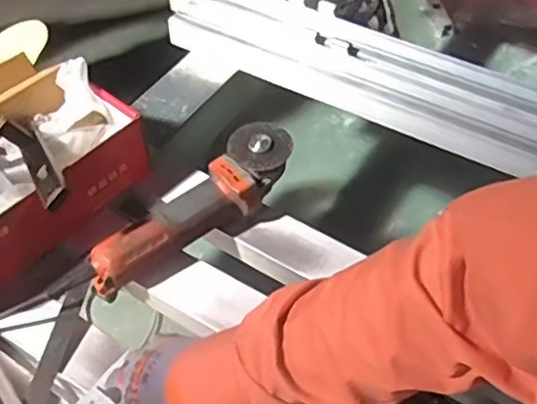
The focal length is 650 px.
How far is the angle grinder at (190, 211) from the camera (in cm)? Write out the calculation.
Edges: (97, 294), (290, 135)
Real size ≈ 29.9 cm
Size in pixels = √((290 − 97)² + (294 − 135)²) = 250 px
Distance from the camera = focal length × real size / size in pixels = 650 × 29.9 / 250 = 77.7 cm
